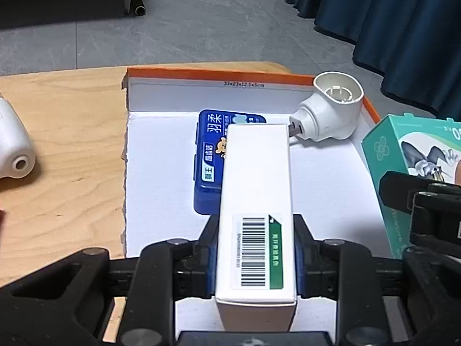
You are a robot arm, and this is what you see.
Does the barcode label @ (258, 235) have a width below 3 centimeters?
Answer: yes
is the white box @ (255, 290) down or up from the barcode label in the frame
Answer: down
